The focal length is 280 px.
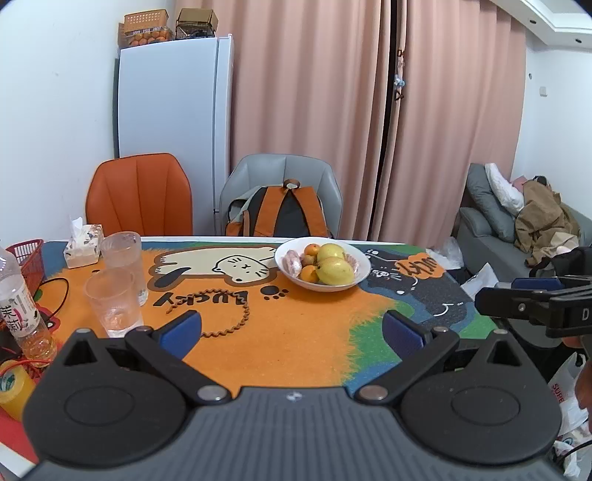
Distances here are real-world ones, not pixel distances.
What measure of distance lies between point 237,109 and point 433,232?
1.80m

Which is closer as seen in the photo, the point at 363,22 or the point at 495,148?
the point at 363,22

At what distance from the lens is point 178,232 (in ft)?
3.83

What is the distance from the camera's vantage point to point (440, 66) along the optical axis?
4.762 ft

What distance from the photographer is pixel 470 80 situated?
151.1 centimetres

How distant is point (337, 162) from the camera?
5.780 feet

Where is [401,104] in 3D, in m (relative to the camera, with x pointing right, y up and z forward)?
(0.730, 0.950, 1.573)

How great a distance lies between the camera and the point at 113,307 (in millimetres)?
338

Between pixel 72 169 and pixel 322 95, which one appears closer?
pixel 72 169

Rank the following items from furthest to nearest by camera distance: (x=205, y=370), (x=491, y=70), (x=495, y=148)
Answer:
(x=495, y=148) → (x=491, y=70) → (x=205, y=370)

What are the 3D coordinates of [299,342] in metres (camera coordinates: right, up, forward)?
(0.010, -0.155, 0.427)

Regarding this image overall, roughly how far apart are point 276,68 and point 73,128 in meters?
1.21

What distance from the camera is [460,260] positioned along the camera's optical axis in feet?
6.42

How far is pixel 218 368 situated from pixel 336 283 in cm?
27.0

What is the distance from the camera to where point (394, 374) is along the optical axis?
0.219ft

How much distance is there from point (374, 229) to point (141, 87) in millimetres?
1763

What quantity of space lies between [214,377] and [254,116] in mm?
1583

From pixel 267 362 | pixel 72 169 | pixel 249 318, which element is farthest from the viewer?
pixel 72 169

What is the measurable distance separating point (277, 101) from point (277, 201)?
906 mm

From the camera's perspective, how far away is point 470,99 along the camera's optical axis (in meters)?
1.59

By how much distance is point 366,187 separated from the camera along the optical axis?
1.84m

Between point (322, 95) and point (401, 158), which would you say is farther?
point (401, 158)

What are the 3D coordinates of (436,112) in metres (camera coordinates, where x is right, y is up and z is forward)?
(1.037, 0.964, 1.621)
